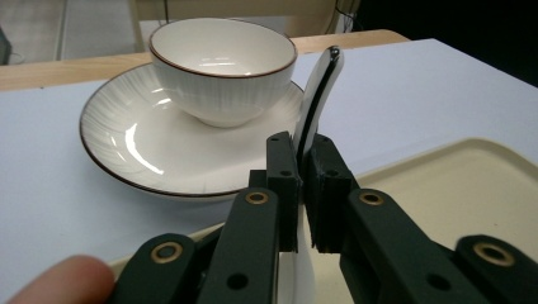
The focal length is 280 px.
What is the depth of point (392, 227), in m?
0.061
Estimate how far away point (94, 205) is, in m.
0.182
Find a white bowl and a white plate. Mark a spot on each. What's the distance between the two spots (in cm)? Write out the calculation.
White bowl: pixel (225, 58), depth ≈ 26.7 cm
White plate: pixel (185, 160), depth ≈ 21.3 cm
Difference across the image ≈ 9.9 cm
Depth difference = 26.7 − 21.3 = 5.4 cm
Straight-line distance = √(difference across the image² + depth difference²) = √(9.9² + 5.4²) = 11.3 cm
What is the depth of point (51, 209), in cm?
17.7
